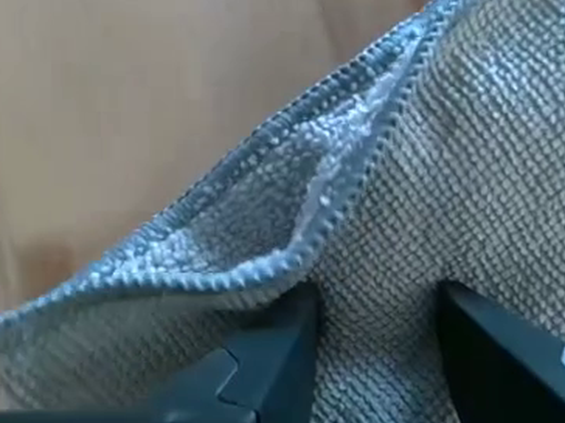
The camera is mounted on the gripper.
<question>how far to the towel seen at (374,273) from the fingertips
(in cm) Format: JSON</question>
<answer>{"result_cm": 1.1}</answer>
